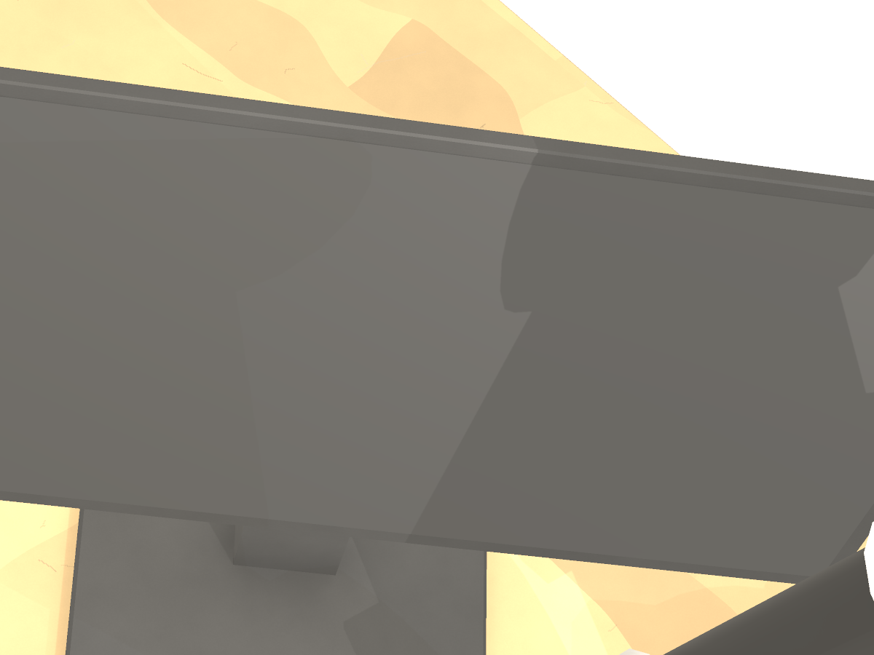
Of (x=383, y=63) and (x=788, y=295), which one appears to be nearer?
(x=788, y=295)

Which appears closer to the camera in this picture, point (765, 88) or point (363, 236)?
point (363, 236)

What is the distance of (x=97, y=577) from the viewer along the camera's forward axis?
1.384 metres

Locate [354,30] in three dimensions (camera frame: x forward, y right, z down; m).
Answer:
(1.619, -0.050, -0.181)

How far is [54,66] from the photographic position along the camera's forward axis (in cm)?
156.1

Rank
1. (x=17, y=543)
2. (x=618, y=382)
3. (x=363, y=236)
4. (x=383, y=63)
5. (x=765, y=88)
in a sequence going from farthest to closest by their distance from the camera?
1. (x=765, y=88)
2. (x=383, y=63)
3. (x=17, y=543)
4. (x=618, y=382)
5. (x=363, y=236)

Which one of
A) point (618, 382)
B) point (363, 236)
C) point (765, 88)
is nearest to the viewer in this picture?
point (363, 236)

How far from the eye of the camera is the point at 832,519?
1328 millimetres

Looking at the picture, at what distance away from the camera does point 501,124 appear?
1603 millimetres

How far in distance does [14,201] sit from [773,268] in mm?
322

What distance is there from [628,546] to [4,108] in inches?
17.89

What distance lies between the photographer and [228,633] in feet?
4.532

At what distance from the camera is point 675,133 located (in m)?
2.626

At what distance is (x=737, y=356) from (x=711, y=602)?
0.296 m

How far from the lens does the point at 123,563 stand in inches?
54.75

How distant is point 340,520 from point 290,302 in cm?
20.4

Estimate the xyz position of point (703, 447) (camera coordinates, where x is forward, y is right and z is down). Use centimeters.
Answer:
(126.8, 12.8, 5.8)

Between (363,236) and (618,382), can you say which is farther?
(618,382)

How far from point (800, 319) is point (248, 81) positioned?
20.29 inches

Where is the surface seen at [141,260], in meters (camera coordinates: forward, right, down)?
(1.138, -0.127, -0.029)

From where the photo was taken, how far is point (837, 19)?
274.6cm

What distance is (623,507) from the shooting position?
1320mm

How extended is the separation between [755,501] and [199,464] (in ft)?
0.901
